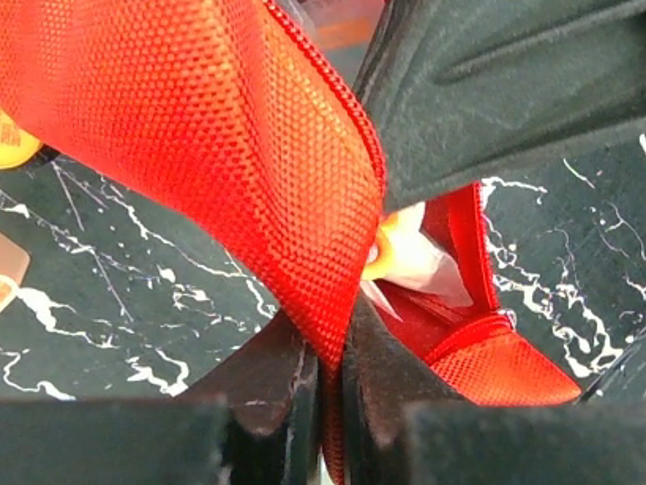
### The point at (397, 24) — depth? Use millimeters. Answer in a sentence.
It's 125 millimetres away.

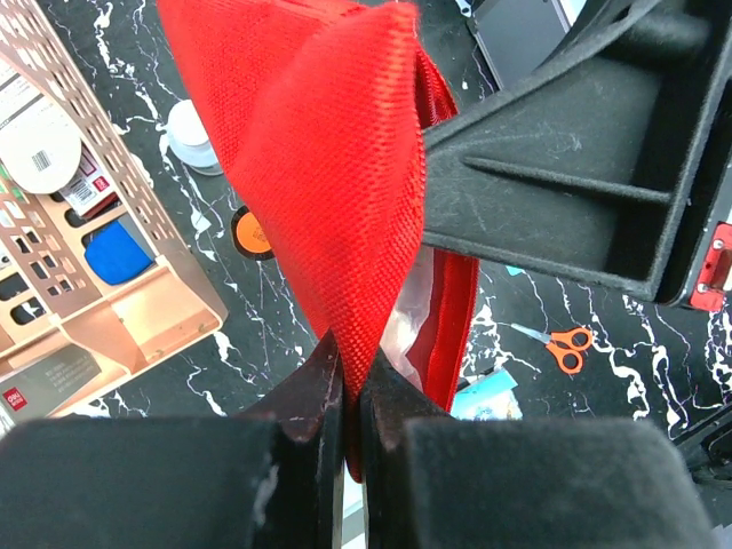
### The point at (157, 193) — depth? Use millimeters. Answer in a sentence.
It's 380 millimetres away.

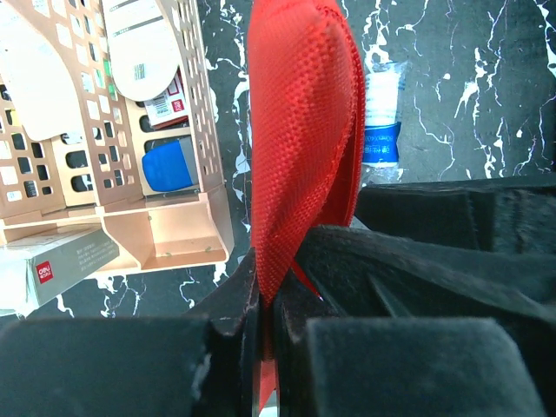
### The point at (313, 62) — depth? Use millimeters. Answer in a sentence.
It's 66 millimetres away.

